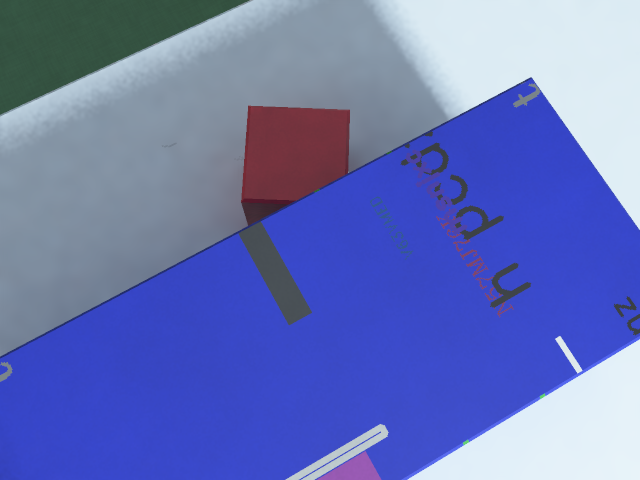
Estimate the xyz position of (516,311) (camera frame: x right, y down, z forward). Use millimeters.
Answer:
(52, 19, 187)

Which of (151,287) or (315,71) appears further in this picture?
(315,71)

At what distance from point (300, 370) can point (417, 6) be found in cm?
17.2

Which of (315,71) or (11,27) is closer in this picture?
(315,71)

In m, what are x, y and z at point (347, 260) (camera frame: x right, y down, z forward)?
(0.007, 0.005, 0.190)

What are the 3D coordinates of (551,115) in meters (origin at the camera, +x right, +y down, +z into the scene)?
(0.066, -0.035, 0.202)

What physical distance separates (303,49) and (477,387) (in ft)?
0.521

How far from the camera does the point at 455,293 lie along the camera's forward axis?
0.617 feet

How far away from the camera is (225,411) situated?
7.06 inches

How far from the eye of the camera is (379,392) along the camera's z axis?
0.593 feet

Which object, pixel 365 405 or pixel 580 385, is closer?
pixel 365 405

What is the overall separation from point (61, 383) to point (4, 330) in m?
0.084

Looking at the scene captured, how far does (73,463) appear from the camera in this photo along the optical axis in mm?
176

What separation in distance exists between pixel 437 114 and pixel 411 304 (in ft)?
0.368

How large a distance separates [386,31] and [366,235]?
0.410 feet

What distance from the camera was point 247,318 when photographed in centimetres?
18.6

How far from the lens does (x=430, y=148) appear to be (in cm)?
19.9

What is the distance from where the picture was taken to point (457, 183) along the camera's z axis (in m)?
0.196

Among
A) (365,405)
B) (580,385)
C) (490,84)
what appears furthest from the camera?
(490,84)

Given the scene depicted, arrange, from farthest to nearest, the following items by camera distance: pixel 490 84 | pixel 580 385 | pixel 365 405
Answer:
pixel 490 84, pixel 580 385, pixel 365 405

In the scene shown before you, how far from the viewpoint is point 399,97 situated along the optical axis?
277 millimetres

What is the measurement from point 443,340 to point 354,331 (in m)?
0.023

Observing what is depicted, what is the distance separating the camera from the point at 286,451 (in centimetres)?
17.7
